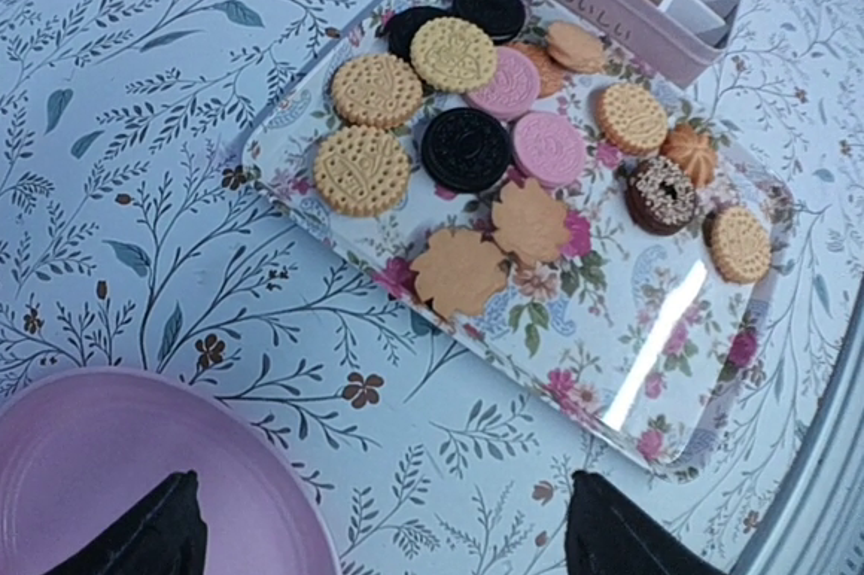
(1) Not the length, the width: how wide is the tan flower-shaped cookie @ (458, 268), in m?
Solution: Approximately 0.037 meters.
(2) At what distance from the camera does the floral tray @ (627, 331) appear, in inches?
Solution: Approximately 9.7 inches.
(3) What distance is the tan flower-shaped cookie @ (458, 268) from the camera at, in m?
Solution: Approximately 0.234 meters.
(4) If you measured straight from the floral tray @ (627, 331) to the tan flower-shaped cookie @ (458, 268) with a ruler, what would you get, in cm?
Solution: Approximately 10.1 centimeters.
